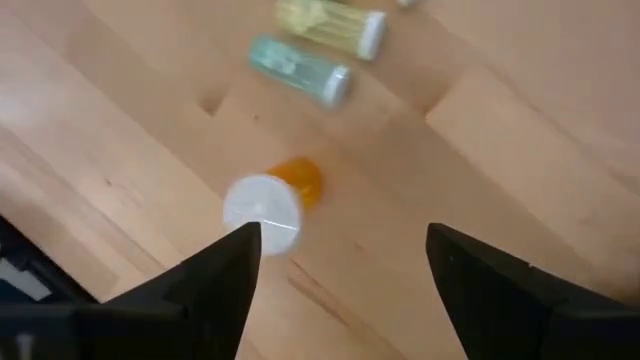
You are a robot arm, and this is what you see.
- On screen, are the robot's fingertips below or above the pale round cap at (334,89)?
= Below.
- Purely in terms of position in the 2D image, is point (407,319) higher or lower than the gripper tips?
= Lower.
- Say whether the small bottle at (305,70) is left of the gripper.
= Yes.
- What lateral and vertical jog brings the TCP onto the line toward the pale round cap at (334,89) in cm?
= left: 0, up: 4
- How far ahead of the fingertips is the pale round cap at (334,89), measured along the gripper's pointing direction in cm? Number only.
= 9
